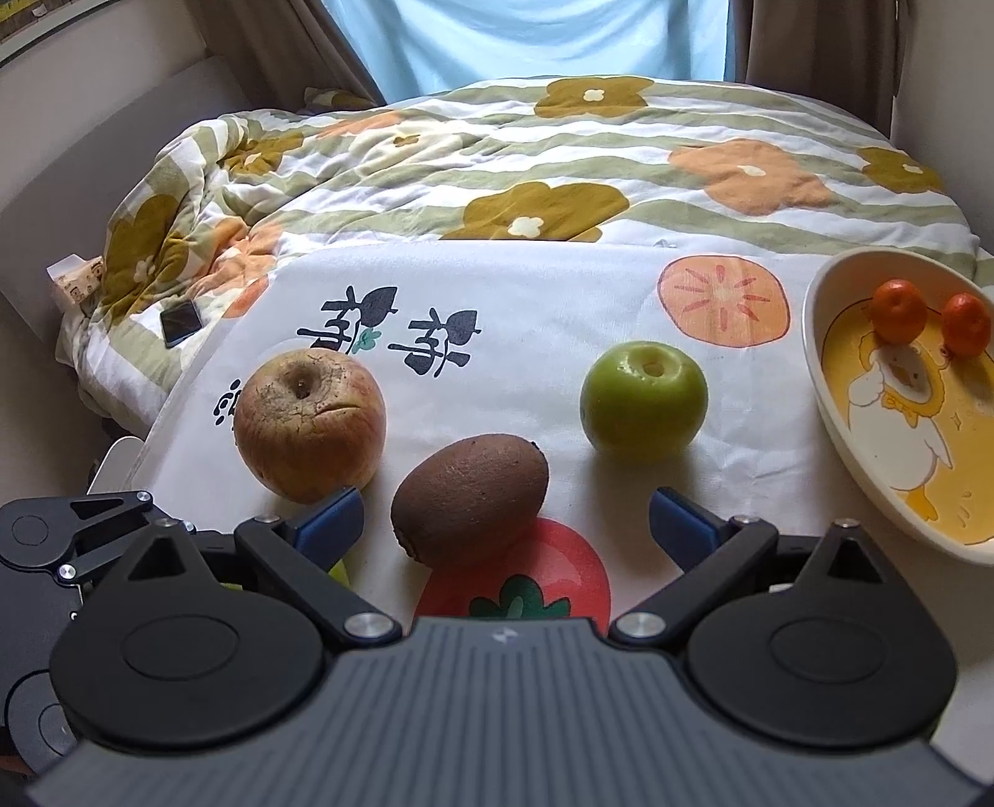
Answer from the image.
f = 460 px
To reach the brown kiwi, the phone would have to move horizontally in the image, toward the right.
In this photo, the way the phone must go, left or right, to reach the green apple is right.
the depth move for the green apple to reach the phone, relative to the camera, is farther
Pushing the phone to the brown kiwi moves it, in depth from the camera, closer
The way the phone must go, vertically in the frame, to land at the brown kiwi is down.
